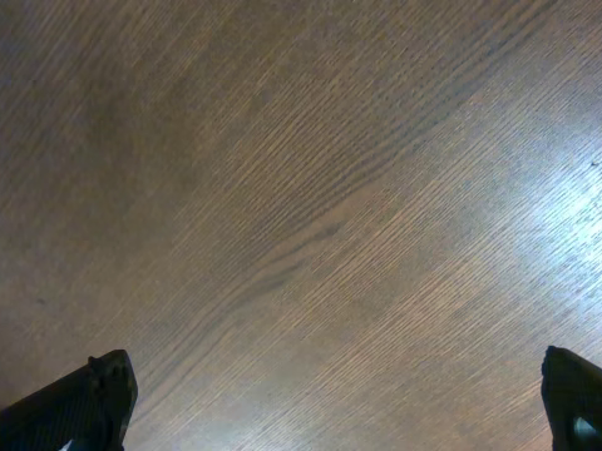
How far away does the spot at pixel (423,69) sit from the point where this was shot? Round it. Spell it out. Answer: Twenty-three centimetres
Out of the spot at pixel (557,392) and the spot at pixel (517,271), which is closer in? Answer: The spot at pixel (557,392)
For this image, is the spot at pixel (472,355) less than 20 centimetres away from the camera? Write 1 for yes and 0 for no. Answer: 0
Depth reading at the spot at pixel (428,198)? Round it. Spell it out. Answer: Twenty-five centimetres
